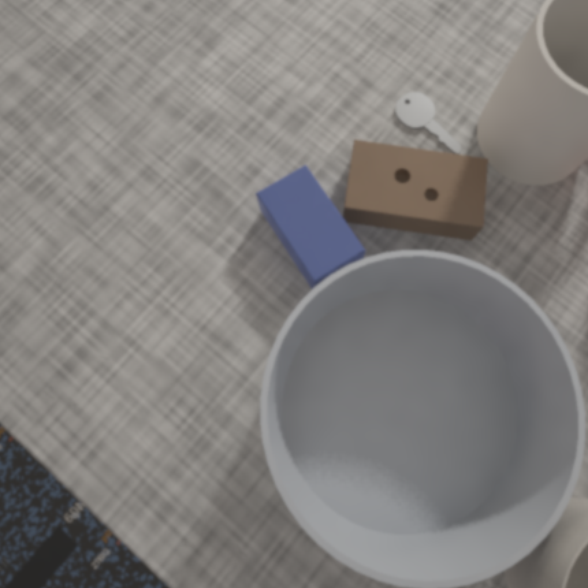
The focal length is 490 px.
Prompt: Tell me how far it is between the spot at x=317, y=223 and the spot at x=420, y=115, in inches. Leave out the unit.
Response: 4.6

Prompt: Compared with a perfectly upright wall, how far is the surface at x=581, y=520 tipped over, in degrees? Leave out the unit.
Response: 2

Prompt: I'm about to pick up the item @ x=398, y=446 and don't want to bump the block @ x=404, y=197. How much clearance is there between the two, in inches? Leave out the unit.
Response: 1.4

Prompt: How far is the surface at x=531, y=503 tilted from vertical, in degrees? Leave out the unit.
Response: 2

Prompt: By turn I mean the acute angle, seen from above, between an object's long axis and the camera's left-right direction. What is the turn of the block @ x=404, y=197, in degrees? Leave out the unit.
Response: 9

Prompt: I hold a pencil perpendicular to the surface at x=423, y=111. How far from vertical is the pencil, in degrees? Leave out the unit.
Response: 0

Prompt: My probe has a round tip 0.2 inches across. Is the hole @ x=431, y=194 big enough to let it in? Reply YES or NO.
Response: YES

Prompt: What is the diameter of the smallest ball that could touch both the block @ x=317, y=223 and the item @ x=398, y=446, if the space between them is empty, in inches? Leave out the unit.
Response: 0.4

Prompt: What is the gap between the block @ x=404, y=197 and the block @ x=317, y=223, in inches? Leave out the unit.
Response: 0.2

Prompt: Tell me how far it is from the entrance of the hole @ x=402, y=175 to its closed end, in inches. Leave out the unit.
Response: 0.3

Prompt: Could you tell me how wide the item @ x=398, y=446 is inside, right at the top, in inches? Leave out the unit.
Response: 5.7

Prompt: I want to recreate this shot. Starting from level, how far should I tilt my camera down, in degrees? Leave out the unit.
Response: 77

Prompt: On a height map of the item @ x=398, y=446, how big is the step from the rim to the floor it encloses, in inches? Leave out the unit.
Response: 2.5

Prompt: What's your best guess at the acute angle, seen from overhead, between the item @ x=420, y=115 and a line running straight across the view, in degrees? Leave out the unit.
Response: 49

